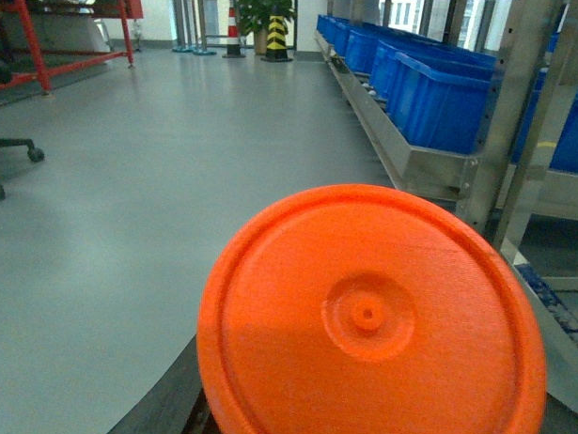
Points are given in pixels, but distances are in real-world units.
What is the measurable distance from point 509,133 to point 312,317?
0.789m

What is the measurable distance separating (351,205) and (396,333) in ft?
0.079

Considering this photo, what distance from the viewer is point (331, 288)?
6.7 centimetres

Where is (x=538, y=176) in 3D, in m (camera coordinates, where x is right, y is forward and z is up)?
(0.466, 0.697, 0.077)

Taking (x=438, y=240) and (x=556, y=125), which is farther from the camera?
(x=556, y=125)

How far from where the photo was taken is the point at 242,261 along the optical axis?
0.218 feet

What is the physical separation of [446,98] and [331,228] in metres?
0.817

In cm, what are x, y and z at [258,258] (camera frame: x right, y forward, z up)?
(-0.5, 6.6, -0.7)

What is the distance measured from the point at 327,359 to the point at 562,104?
759mm

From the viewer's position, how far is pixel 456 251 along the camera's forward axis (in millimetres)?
66

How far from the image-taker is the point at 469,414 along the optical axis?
0.062 meters

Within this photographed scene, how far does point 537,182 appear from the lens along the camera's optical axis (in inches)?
27.68

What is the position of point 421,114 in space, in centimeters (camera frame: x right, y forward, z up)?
(29.1, 83.0, 22.7)

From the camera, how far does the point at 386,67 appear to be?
123.2 cm

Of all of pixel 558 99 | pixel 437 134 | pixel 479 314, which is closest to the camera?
pixel 479 314

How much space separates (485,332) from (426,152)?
780mm

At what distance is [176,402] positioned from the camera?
0.068 m

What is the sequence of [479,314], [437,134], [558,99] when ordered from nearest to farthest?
[479,314] < [558,99] < [437,134]

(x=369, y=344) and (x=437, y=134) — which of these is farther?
(x=437, y=134)

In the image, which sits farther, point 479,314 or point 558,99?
point 558,99

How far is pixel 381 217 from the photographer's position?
6.7 centimetres

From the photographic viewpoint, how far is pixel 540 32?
631 millimetres

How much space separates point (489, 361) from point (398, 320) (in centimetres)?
1.6
